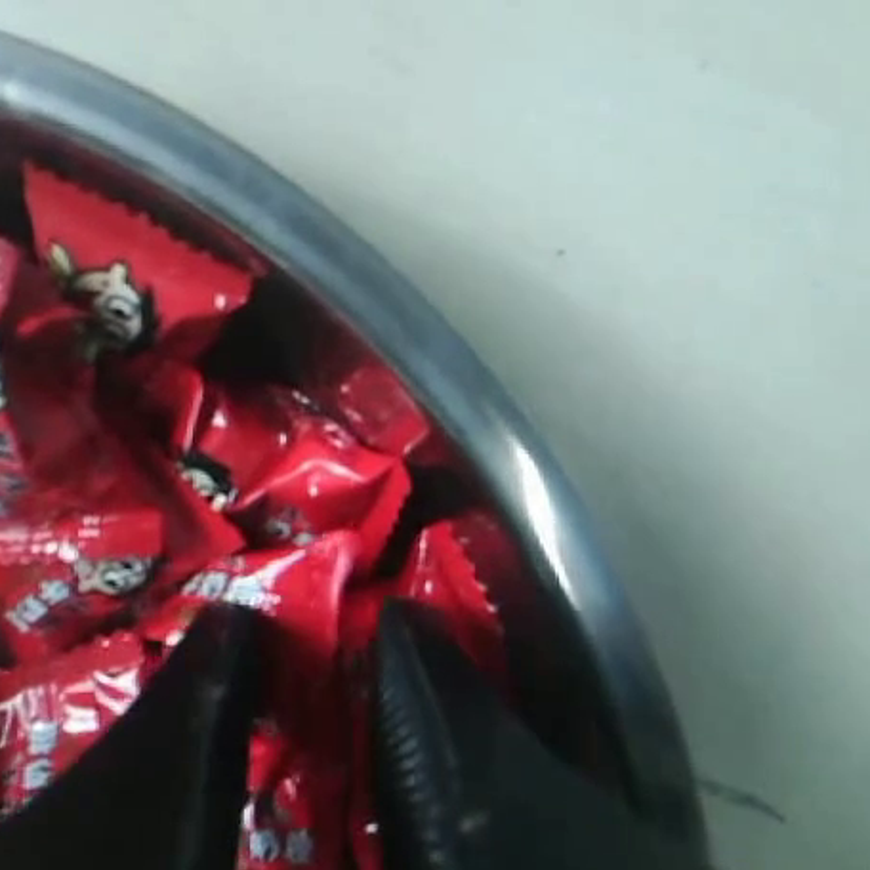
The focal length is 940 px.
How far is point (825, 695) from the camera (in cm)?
14.0
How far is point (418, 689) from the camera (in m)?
0.092
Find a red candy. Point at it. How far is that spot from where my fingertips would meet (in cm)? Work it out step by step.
Where the fingertips would meet: at (315, 667), depth ≈ 12.0 cm
Red candy: at (151, 290), depth ≈ 11.6 cm
Forward = object depth - fingertip depth = 11.6 - 12.0 = -0.4 cm
Right of the fingertips ≈ -2.0 cm
Down from the fingertips ≈ -4.8 cm
Straight-line distance = √(forward² + right² + down²) = √((-0.4)² + (-2.0)² + (-4.8)²) = 5.2 cm
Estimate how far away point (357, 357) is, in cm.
11.2
